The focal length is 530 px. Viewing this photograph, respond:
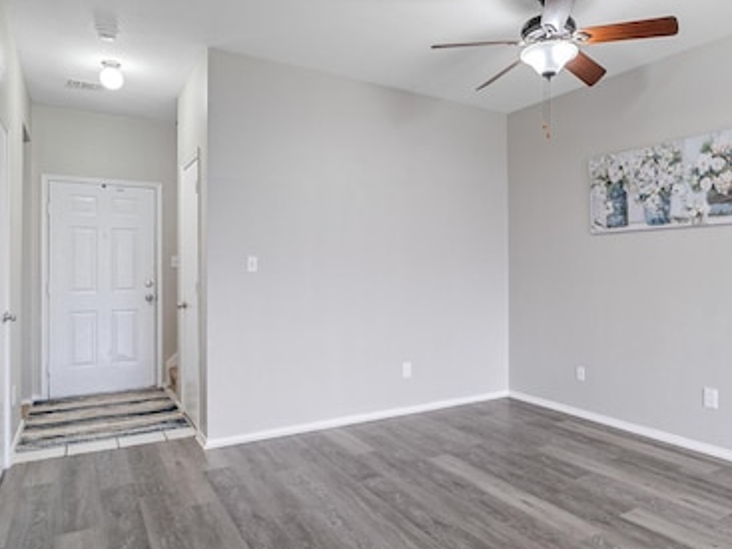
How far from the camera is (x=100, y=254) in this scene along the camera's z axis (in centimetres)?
550

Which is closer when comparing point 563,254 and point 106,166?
point 563,254

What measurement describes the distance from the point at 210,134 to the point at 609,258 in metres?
3.11

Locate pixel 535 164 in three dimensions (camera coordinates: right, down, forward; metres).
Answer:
(1.57, -1.01, 4.75)

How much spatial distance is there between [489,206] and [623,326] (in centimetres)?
171

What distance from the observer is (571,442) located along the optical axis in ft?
12.1

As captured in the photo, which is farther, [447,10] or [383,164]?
[383,164]

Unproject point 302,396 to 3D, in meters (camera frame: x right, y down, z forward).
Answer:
(-0.46, 0.92, 4.12)

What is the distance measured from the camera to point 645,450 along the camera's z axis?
3462mm

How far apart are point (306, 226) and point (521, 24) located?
2.08 meters

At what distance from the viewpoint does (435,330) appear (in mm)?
4739

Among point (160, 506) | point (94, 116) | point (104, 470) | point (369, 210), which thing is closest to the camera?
point (160, 506)

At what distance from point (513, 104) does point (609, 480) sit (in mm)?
3317

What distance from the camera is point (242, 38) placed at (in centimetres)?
363

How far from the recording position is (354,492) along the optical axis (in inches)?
118

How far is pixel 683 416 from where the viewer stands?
350 centimetres

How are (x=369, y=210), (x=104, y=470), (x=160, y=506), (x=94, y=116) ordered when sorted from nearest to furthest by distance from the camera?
(x=160, y=506) < (x=104, y=470) < (x=369, y=210) < (x=94, y=116)

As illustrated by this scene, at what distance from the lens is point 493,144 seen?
16.6 feet

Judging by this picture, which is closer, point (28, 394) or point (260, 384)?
point (260, 384)

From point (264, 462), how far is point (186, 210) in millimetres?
2138

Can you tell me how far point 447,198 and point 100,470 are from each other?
3324 mm

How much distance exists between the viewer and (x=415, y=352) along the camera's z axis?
15.2 feet

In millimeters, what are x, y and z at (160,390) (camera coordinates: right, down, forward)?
(-2018, 1153, 5575)
